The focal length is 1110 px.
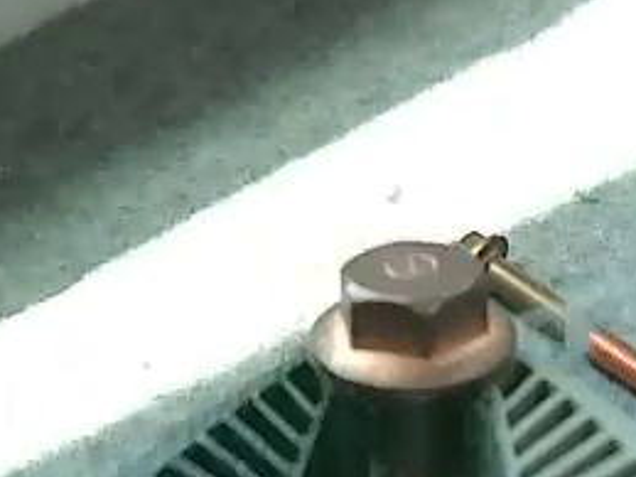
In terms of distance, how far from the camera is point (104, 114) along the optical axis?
16.95 inches

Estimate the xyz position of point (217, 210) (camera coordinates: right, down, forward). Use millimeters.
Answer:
(-34, -10, 385)

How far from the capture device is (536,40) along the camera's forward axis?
0.387 m

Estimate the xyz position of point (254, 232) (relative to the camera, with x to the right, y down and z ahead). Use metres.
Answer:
(-0.021, -0.002, 0.374)

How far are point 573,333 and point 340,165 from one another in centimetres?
10.5

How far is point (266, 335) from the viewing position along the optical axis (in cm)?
34.8

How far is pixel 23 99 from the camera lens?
0.449 meters

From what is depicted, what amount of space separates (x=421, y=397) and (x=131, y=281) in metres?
0.274

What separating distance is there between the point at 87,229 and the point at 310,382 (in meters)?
0.292

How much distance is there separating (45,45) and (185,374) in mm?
183

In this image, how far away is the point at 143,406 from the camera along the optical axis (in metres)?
0.346

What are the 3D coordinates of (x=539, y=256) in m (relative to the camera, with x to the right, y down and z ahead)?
(0.068, 0.006, 0.335)

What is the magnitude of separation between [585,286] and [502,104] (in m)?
0.081

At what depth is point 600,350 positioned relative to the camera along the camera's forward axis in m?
0.302

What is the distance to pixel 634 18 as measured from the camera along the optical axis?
38.0cm

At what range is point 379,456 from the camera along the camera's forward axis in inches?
4.59

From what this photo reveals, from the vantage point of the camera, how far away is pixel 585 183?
0.345 metres
